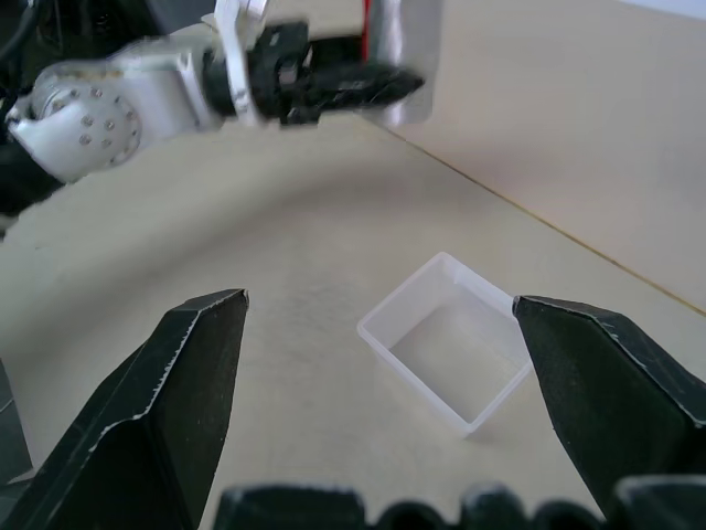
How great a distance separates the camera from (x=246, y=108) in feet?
0.916

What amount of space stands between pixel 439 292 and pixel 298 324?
0.101 metres

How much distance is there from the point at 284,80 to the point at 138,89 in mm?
95

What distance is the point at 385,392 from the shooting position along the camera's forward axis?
0.884ft

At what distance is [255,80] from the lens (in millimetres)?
268

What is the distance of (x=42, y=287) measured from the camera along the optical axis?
1.189 ft

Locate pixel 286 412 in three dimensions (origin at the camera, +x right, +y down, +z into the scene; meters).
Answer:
(-0.039, 0.091, 0.270)

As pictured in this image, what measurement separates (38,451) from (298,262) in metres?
0.211

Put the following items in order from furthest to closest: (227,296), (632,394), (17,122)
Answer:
(17,122) → (227,296) → (632,394)

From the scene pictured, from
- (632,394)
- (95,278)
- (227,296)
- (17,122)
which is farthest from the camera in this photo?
(95,278)

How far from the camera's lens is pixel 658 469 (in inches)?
2.43

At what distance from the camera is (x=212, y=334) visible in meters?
0.079

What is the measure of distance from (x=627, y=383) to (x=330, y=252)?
28.9 centimetres

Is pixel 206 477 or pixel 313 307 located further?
pixel 313 307

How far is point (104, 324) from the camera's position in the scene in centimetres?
33.1

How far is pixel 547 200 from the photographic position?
13.99 inches

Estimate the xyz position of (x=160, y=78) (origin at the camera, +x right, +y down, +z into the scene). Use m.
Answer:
(-0.120, -0.119, 0.275)

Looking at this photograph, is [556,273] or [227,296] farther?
[556,273]

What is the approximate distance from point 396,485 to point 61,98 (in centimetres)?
29.6

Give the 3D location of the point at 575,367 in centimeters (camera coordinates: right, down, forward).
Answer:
(4.1, 1.9, 8.0)

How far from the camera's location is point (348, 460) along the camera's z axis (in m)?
0.247

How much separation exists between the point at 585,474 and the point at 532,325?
3.1 cm

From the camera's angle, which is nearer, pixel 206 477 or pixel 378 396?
pixel 206 477
